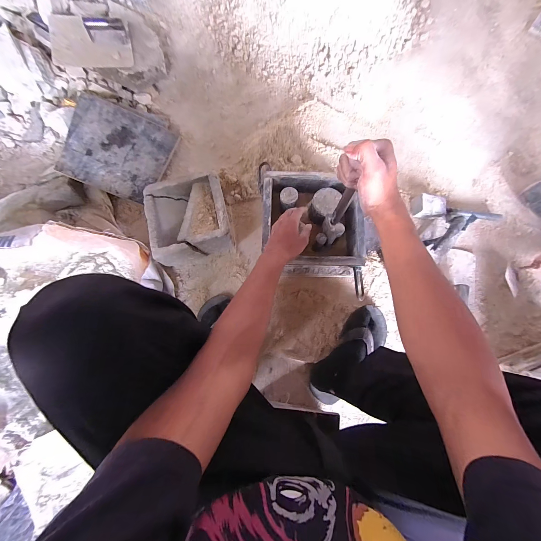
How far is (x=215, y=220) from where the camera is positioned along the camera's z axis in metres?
0.623

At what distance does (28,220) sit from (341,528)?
98.6 centimetres

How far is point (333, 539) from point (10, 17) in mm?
1373

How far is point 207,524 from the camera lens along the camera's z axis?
8.12 inches

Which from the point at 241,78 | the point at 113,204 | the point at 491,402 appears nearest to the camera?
the point at 491,402

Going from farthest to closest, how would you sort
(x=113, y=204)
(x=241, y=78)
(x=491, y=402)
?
(x=241, y=78), (x=113, y=204), (x=491, y=402)

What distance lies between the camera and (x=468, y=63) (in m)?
0.803

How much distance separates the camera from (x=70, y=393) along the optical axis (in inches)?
8.41

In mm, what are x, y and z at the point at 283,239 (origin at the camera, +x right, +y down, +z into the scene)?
(26, -62, 483)

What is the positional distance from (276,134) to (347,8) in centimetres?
45.6

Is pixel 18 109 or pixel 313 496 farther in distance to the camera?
pixel 18 109

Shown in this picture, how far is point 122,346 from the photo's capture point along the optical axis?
242mm

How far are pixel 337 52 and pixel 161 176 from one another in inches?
27.13

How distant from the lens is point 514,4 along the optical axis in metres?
0.826

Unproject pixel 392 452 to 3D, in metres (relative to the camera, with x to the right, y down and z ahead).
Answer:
(0.211, 0.315, 0.418)

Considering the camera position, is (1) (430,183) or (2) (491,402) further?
(1) (430,183)

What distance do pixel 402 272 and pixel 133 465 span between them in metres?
0.338

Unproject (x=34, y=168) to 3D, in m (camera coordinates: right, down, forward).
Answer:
(-0.720, -0.310, 0.737)

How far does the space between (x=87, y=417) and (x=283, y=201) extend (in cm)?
51.8

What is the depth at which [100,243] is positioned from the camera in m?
0.612

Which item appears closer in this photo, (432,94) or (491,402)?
(491,402)

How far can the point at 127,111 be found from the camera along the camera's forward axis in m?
0.712

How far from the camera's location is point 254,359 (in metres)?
0.312
